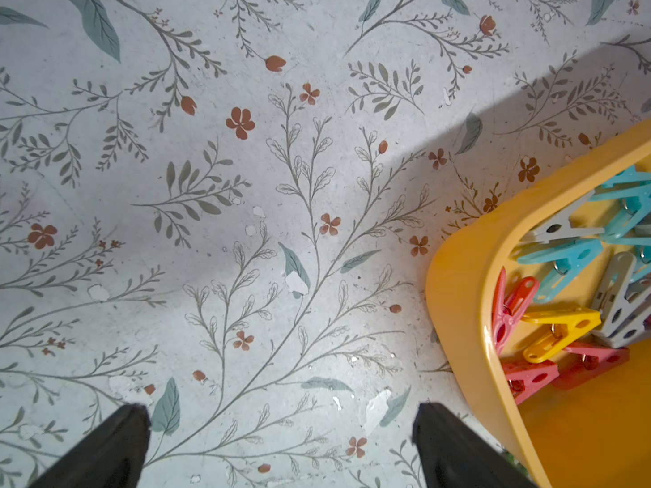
> Does the left side of the frame lie nearer to the clothespins at (x=619, y=275) than the right side does?
no
> Would you be wrong to say the box at (x=465, y=282) is in neither the centre nor the right of the picture?
yes
> Sweeping right in the camera image, does the gripper travel away from or toward the clothespins at (x=619, y=275)?
toward
